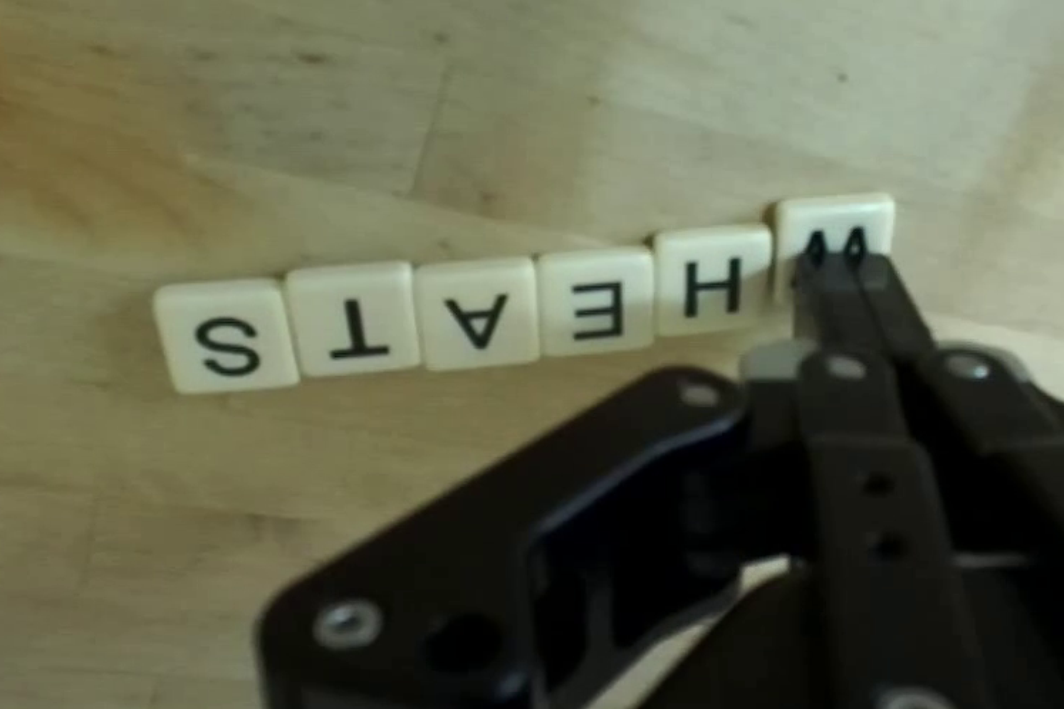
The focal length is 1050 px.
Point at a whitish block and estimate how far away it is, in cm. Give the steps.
Location: (227, 343)
Edges: (161, 341), (290, 331)
Size in the image = √((290 - 161)² + (341 - 331)²) = 129 px
Real size ≈ 1.9 cm
Depth = focal length × real size / size in the image = 1050 × 1.9 / 129 = 15.5 cm
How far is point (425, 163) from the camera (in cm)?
15.2
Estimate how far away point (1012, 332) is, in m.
0.190
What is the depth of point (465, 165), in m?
0.153
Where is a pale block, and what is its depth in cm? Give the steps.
Location: (475, 296)
Edges: (418, 319), (537, 309)
Size in the image = √((537 - 418)² + (319 - 309)²) = 119 px
Real size ≈ 1.9 cm
Depth = focal length × real size / size in the image = 1050 × 1.9 / 119 = 16.8 cm
